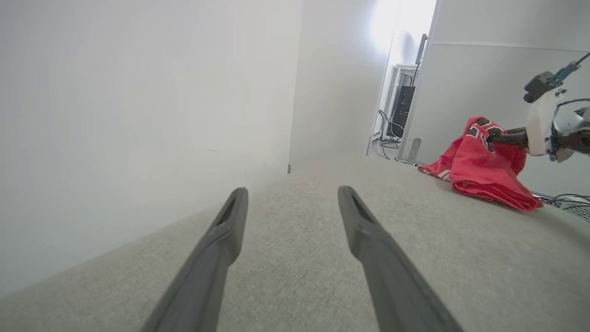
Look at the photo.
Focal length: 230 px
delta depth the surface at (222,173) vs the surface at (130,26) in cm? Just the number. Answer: 20.1
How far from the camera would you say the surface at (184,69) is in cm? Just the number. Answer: 34.9
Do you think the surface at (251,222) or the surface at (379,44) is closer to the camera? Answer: surface at (251,222)
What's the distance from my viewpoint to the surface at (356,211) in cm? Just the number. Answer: 8.5
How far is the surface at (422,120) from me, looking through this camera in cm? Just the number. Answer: 119.8
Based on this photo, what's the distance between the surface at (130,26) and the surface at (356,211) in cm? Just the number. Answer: 34.6
